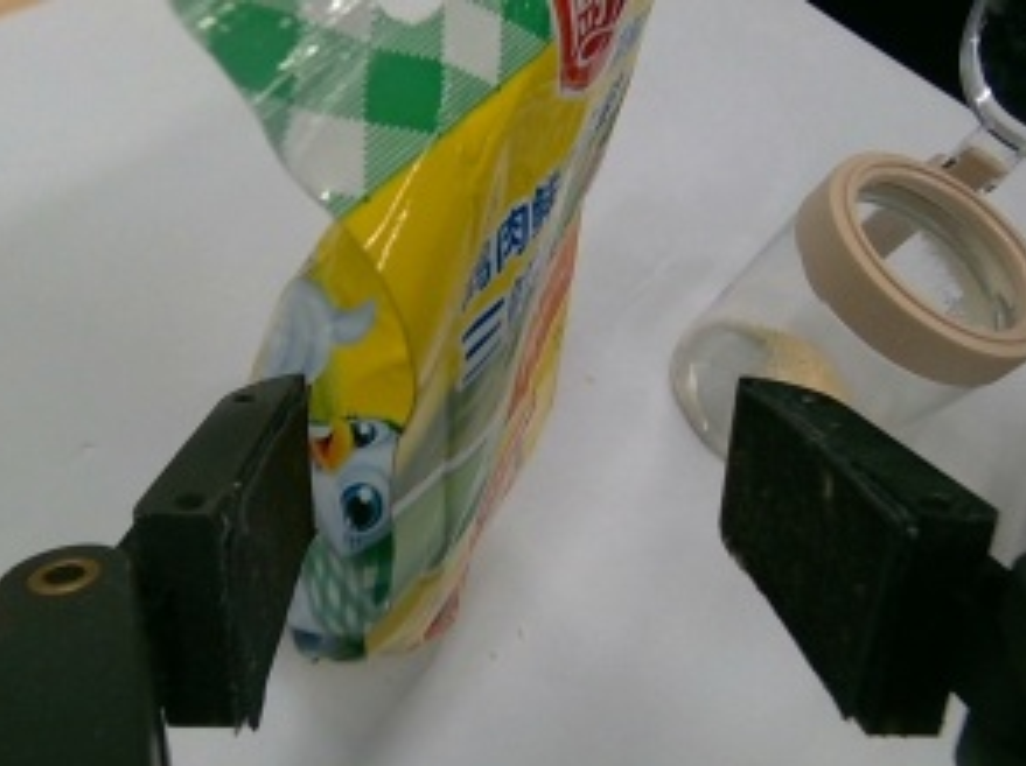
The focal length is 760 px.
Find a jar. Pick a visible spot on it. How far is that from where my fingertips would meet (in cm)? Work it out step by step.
Where the fingertips would meet: pixel (512, 434), depth ≈ 11.2 cm
Jar: pixel (891, 306), depth ≈ 20.9 cm
Ahead = object depth - fingertip depth = 20.9 - 11.2 = 9.7 cm
Right of the fingertips ≈ 11.4 cm
Down from the fingertips ≈ -3.4 cm
Distance = sqrt(ahead^2 + right^2 + down^2) = sqrt(9.7^2 + 11.4^2 + (-3.4)^2) = 15.3 cm
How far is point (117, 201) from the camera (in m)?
0.265
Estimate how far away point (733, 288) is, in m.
0.270
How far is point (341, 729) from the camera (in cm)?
20.1
